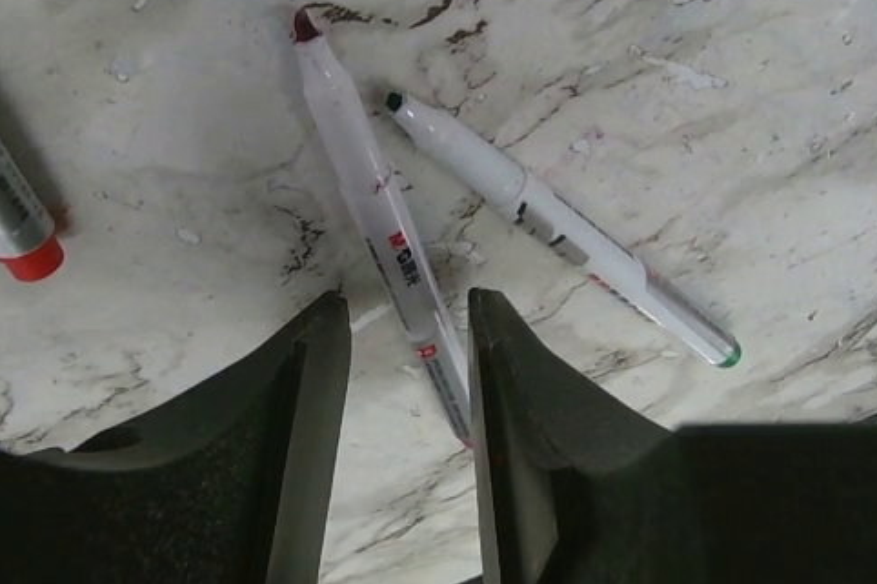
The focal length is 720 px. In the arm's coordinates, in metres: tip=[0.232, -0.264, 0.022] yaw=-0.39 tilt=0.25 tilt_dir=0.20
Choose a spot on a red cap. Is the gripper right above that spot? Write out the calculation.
Red cap: at (31, 268)
Where the gripper would land: (407, 303)
Gap right in the image ≈ -0.064 m
Gap up in the image ≈ 0.029 m
Image right, in the arm's axes = (cos(yaw), sin(yaw)) = (cos(-0.39), sin(-0.39)) = (0.925, -0.380)
Image up, in the arm's axes = (-sin(yaw), cos(yaw)) = (0.380, 0.925)
Move = gap right · image right + gap up · image up = -0.064 · (0.925, -0.380) + 0.029 · (0.380, 0.925) = (-0.048, 0.051) m
Goal = tip + move = (0.232, -0.264) + (-0.048, 0.051) = (0.184, -0.213) m
Length of the move = √((-0.048)² + 0.051²) = 0.070 m
Lined up (within 0.02 m)? 0.070 ≥ 0.02, so no
